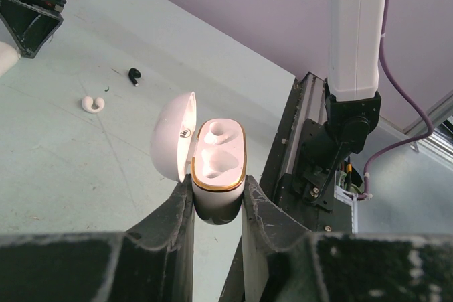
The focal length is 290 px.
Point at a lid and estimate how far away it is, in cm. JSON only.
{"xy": [174, 128], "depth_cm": 11.3}
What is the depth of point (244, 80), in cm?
57.5
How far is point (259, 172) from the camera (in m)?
0.421
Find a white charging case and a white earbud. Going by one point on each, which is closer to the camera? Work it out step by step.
White charging case: at (215, 146), depth ≈ 12.6 cm
White earbud: at (87, 100), depth ≈ 36.0 cm
Comparison: 12.6 < 36.0
Closer: white charging case
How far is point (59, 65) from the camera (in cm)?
39.5
